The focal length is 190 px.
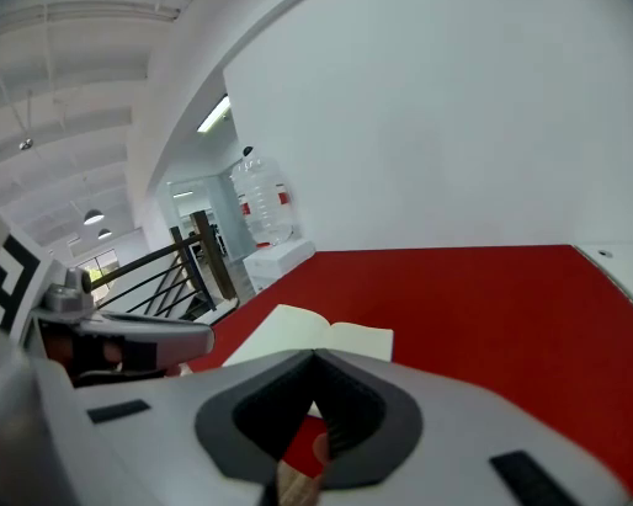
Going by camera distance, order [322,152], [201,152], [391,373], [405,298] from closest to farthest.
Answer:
[391,373] → [405,298] → [322,152] → [201,152]

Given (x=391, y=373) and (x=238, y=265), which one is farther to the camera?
(x=238, y=265)

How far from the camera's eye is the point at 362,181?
2.499ft

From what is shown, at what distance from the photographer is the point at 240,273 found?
3.771 metres

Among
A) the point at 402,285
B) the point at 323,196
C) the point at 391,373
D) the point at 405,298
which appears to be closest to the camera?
the point at 391,373

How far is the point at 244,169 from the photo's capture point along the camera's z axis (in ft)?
2.661

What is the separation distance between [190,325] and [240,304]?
8.484 ft

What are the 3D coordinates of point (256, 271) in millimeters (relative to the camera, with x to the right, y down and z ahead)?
(-314, 97, 946)

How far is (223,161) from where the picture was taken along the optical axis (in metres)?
4.196

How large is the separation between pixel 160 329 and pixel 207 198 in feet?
17.723

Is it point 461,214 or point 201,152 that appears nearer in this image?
point 461,214

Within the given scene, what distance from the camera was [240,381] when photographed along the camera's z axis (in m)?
0.059

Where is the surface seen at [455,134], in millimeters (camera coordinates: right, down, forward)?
(486, -415, 505)

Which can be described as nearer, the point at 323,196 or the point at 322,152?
the point at 322,152

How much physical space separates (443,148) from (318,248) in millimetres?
747

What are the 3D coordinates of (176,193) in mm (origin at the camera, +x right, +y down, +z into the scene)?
(-3399, -1469, 3788)

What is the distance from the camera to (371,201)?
776 millimetres

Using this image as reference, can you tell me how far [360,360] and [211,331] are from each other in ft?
0.393

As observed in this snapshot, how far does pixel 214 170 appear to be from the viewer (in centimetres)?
437.0

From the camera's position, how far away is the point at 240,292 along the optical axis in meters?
2.859

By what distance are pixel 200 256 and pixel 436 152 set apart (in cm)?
518.6

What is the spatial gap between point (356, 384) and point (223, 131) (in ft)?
16.264

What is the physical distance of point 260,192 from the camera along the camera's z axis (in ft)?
2.775
